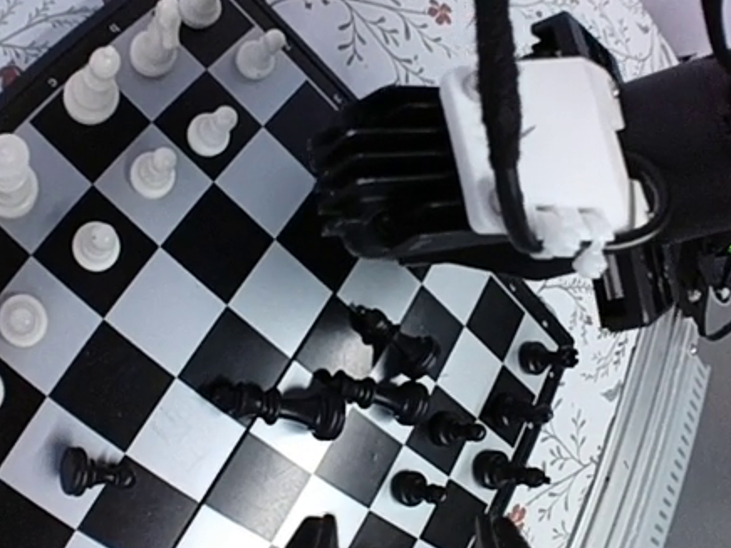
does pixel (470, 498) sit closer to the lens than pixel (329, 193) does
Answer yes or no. No.
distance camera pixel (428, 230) 11.2 cm.
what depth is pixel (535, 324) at 29.1 cm.
